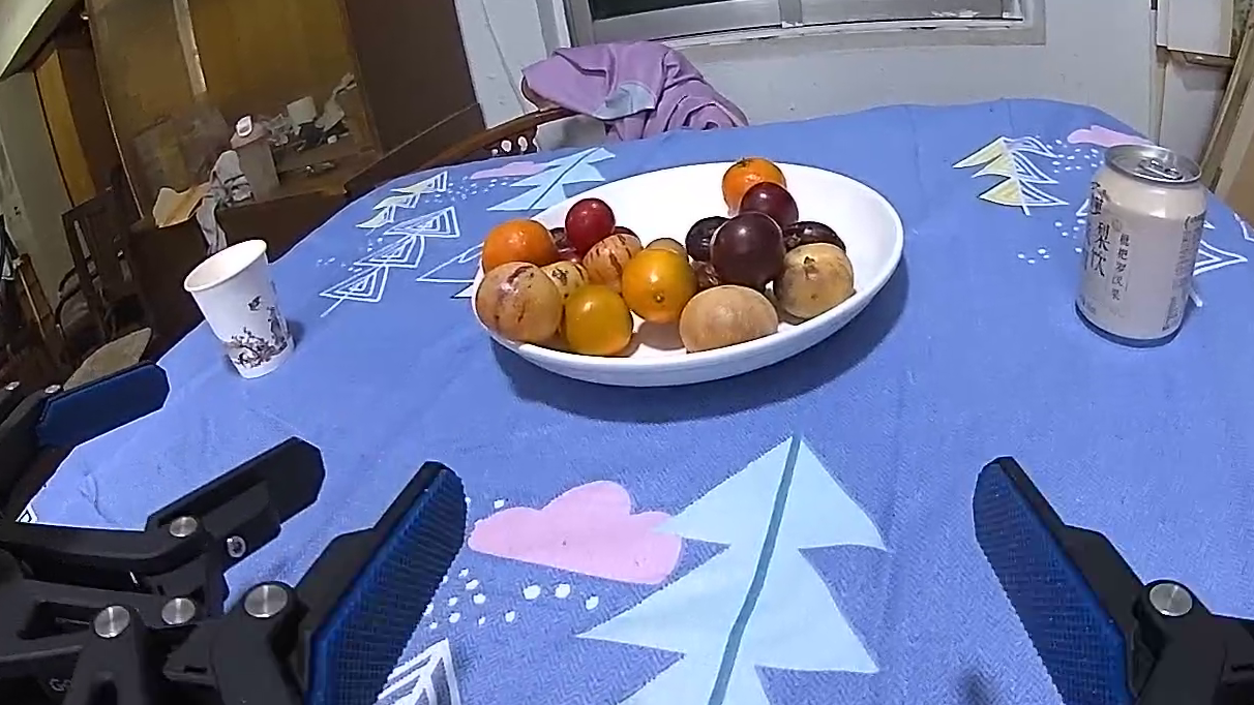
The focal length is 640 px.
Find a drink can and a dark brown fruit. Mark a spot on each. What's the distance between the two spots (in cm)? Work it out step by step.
Drink can: at (1145, 210), depth ≈ 24.9 cm
Dark brown fruit: at (749, 256), depth ≈ 31.0 cm
Gap in the image plane ≈ 18.6 cm
Depth gap = 31.0 − 24.9 = 6.1 cm
Distance = √(gap in the image plane² + depth gap²) = √(18.6² + 6.1²) = 19.6 cm
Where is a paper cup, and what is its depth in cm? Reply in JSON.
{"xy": [232, 288], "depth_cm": 34.2}
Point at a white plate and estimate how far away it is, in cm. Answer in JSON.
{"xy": [663, 201], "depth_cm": 47.9}
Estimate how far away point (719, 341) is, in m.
0.293
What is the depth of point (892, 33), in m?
1.327
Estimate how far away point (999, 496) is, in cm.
9.8
